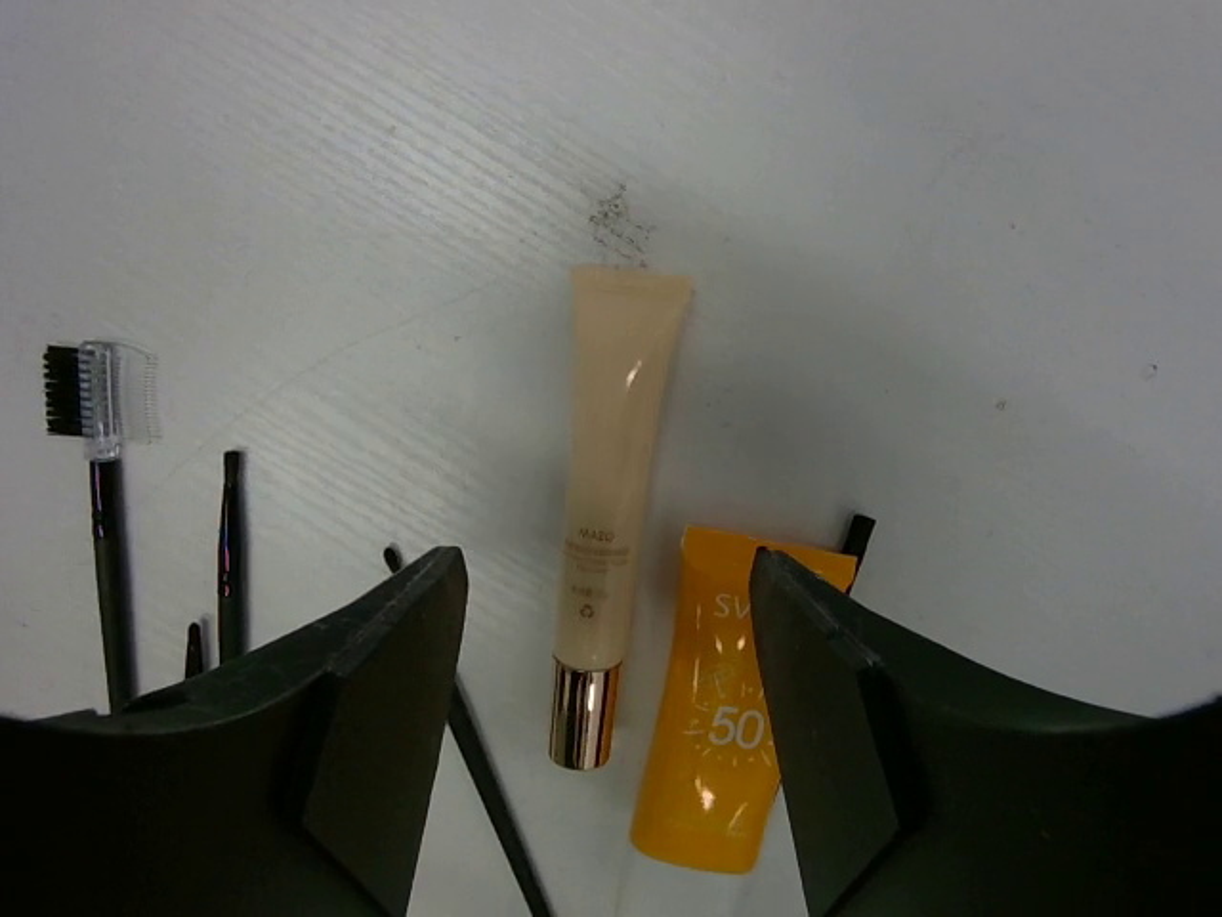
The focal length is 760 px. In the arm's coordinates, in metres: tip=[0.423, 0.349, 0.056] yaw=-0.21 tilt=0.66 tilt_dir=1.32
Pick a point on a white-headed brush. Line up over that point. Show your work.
White-headed brush: at (92, 392)
Where the gripper would land: (602, 517)
Gap right in the image ≈ -0.125 m
Gap up in the image ≈ 0.031 m
Image right, in the arm's axes = (cos(yaw), sin(yaw)) = (cos(-0.21), sin(-0.21)) = (0.978, -0.208)
Image up, in the arm's axes = (-sin(yaw), cos(yaw)) = (0.208, 0.978)
Move = gap right · image right + gap up · image up = -0.125 · (0.978, -0.208) + 0.031 · (0.208, 0.978) = (-0.116, 0.056) m
New position = tip + move = (0.423, 0.349) + (-0.116, 0.056) = (0.307, 0.405) m
Length of the move = √((-0.116)² + 0.056²) = 0.129 m
Lined up before the move (within 0.02 m)? 0.129 ≥ 0.02, so no
